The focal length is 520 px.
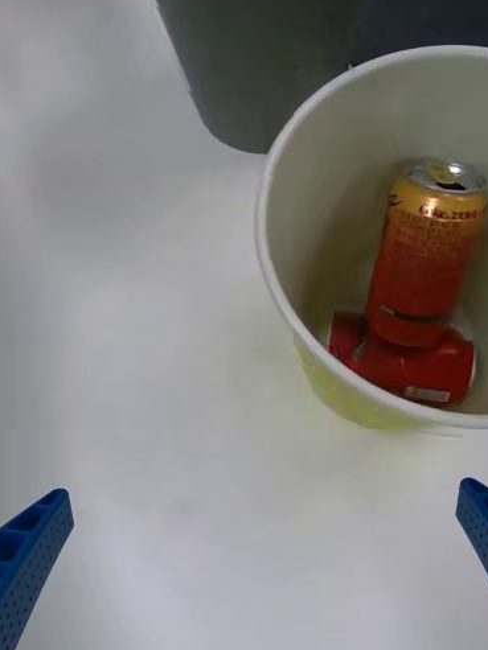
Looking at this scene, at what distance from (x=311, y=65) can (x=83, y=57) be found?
0.33 meters

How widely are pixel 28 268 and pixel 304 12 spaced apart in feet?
1.14

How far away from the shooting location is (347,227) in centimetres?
41.2

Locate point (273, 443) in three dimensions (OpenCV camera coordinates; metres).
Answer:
(0.026, 0.107, 0.467)

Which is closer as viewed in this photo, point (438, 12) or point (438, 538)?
point (438, 538)

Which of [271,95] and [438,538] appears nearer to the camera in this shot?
[438,538]

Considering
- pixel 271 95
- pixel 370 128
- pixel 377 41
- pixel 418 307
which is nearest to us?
pixel 370 128

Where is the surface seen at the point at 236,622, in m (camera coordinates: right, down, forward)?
(-0.007, 0.247, 0.417)

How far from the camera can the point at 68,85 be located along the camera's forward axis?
24.48 inches

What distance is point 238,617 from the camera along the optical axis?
41.8cm

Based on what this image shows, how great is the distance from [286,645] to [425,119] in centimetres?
40.7

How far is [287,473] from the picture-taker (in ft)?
1.50

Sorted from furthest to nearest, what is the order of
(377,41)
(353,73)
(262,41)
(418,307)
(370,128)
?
(377,41) > (262,41) > (418,307) > (370,128) > (353,73)

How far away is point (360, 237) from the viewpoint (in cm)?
43.3

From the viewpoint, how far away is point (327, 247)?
1.357ft

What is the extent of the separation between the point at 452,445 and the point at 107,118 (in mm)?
507

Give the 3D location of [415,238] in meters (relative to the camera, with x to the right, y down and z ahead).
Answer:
(0.113, -0.057, 0.338)

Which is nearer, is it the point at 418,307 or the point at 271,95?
the point at 418,307

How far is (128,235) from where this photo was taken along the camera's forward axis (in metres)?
0.55

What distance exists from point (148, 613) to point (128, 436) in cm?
15.0

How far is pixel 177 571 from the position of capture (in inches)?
17.05

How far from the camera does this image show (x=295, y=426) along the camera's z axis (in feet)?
1.54

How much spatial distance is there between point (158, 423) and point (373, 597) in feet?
0.79
